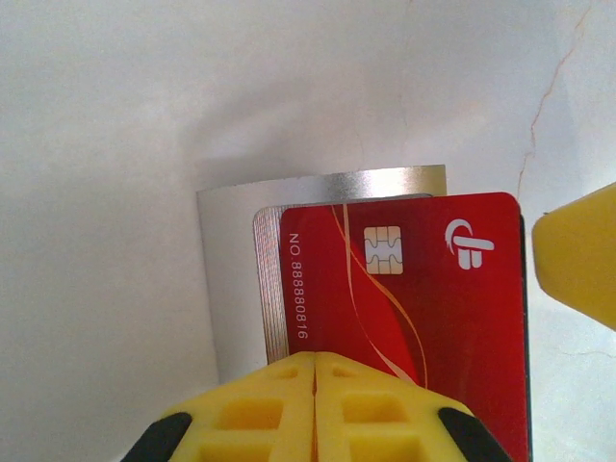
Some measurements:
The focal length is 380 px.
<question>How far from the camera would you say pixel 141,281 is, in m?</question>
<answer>0.093 m</answer>
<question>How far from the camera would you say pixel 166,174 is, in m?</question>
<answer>0.095 m</answer>
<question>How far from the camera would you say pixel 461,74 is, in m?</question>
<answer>0.154 m</answer>
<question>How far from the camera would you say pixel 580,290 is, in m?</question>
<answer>0.063 m</answer>
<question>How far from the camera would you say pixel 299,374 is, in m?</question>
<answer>0.077 m</answer>
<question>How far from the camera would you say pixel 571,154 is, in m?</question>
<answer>0.202 m</answer>
